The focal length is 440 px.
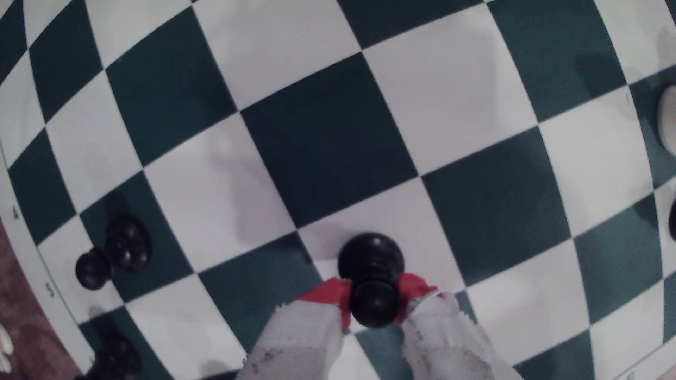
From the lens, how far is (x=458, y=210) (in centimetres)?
11.4

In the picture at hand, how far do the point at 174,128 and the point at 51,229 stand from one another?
7.3 cm

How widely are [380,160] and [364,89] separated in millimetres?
19

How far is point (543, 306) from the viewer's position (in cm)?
12.0

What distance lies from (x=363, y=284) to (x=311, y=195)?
29 mm

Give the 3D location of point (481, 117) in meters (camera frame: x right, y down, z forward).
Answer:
(0.033, -0.021, 0.107)

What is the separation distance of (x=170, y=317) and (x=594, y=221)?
0.454 ft

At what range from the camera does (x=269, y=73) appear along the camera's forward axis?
0.353 feet

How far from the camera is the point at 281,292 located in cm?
12.3

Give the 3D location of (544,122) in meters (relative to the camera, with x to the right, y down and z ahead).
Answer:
(0.051, -0.021, 0.106)

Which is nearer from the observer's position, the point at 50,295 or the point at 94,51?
the point at 94,51

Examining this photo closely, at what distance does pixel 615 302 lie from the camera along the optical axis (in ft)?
0.389

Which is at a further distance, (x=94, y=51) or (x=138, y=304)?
(x=138, y=304)

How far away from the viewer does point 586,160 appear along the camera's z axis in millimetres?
108

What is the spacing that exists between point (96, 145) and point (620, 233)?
169 mm

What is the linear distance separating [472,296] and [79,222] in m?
0.132

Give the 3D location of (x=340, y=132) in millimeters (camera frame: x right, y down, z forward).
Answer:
(-4, -17, 111)

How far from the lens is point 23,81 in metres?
0.110

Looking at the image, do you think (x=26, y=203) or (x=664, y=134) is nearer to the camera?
(x=664, y=134)

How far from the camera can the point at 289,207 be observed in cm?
11.6

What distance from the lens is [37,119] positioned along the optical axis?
4.48 inches
